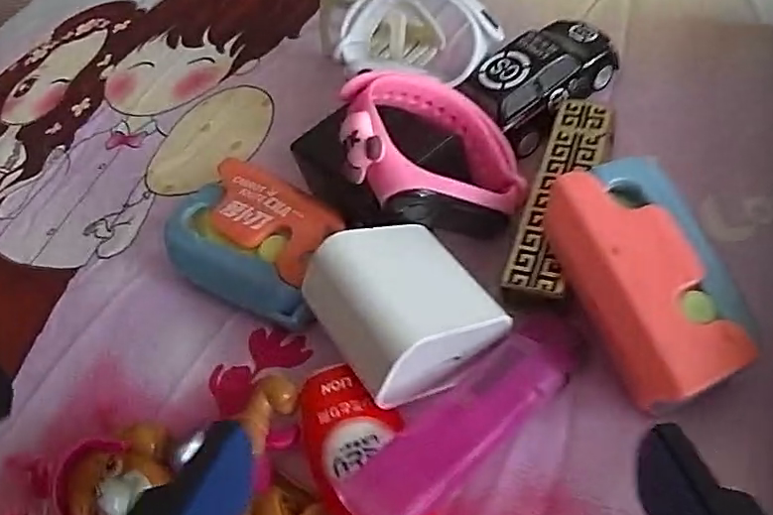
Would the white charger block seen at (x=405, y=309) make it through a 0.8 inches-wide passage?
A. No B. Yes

A. No

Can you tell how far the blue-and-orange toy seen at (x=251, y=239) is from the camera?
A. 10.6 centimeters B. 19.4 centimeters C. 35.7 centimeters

B. 19.4 centimeters

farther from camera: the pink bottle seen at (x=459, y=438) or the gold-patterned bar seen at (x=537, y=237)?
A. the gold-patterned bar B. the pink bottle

A. the gold-patterned bar

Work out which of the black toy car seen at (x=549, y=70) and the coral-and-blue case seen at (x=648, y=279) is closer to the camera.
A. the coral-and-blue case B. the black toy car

A. the coral-and-blue case

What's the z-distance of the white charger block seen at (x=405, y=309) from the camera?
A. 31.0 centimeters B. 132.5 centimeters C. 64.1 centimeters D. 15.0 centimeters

D. 15.0 centimeters

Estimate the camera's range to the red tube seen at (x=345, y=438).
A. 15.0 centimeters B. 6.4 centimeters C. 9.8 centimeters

A. 15.0 centimeters

